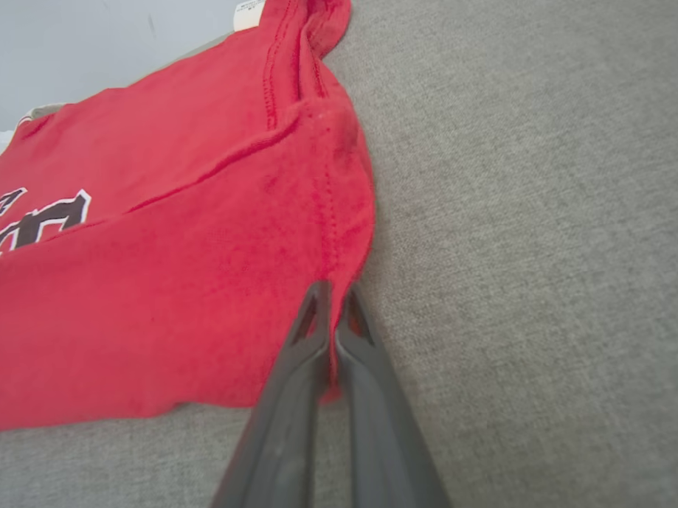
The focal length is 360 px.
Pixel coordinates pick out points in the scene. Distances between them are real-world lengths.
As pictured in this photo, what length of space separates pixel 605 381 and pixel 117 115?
11.57 inches

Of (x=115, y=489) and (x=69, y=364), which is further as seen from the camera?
(x=69, y=364)

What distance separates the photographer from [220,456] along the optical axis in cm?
10.0

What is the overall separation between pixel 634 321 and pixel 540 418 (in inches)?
1.34

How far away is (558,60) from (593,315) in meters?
0.11

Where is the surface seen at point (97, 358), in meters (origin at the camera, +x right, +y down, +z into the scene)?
(-0.089, 0.039, 0.131)

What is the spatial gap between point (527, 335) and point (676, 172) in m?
0.07

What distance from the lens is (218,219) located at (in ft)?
0.45

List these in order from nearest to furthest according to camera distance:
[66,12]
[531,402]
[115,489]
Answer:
[531,402] → [115,489] → [66,12]

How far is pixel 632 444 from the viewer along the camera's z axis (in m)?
0.07

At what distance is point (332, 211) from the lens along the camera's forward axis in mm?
126

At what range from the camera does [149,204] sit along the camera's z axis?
153 mm

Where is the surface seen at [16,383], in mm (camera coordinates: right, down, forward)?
(-128, 51, 138)

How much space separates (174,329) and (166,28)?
1.583 ft

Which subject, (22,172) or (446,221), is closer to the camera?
(446,221)

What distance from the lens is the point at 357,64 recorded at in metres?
0.19

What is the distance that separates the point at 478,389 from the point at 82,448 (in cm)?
12.8

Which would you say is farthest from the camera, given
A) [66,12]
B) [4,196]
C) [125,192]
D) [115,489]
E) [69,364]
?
[66,12]

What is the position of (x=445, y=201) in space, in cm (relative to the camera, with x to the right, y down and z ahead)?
(3.5, -1.7, 12.1)

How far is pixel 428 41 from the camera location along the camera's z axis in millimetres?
179

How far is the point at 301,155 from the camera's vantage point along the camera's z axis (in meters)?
0.14

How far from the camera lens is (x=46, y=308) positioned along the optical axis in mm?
149

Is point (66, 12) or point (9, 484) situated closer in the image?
point (9, 484)
